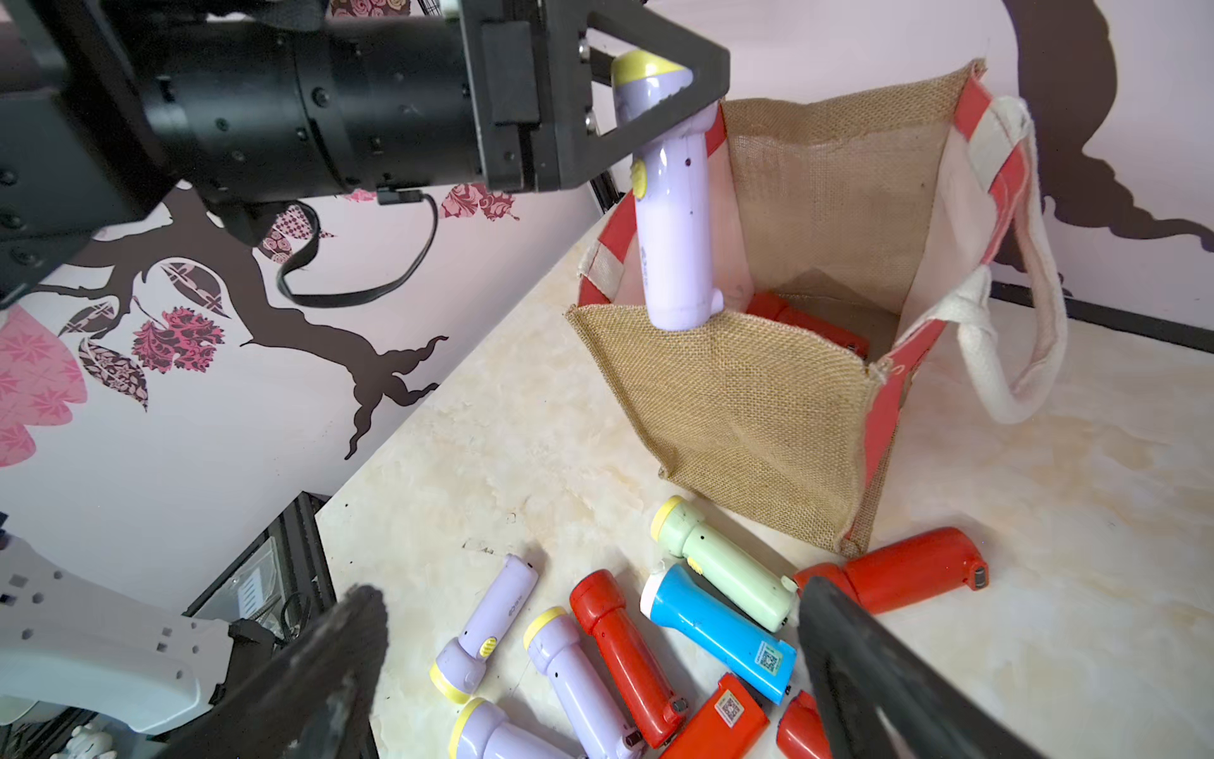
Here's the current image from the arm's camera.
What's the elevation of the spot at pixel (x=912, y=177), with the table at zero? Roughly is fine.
about 17 cm
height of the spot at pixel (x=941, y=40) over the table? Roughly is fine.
about 19 cm
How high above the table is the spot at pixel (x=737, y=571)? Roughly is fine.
about 3 cm
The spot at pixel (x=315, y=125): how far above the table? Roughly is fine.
about 39 cm
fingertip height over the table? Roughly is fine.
about 32 cm
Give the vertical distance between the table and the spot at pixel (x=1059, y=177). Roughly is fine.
about 8 cm
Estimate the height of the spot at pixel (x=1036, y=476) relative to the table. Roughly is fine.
about 0 cm
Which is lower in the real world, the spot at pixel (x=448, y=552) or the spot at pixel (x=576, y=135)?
the spot at pixel (x=448, y=552)
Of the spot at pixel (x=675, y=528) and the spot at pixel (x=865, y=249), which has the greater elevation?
the spot at pixel (x=865, y=249)
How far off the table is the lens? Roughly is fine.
about 42 cm
